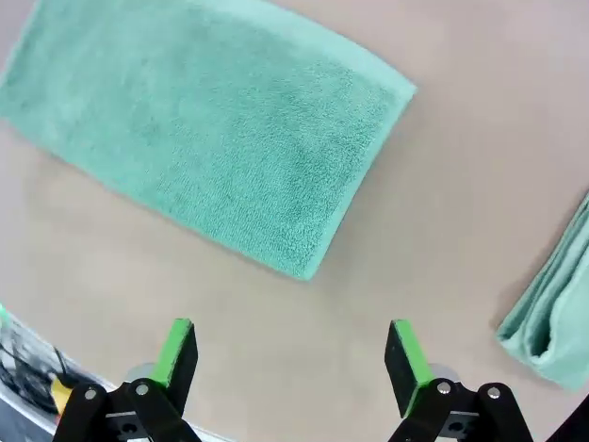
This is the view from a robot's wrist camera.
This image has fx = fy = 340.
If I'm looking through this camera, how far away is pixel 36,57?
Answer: ~22.4 cm
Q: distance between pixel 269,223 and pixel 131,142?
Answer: ~12.7 cm
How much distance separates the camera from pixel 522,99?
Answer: ~21.1 cm
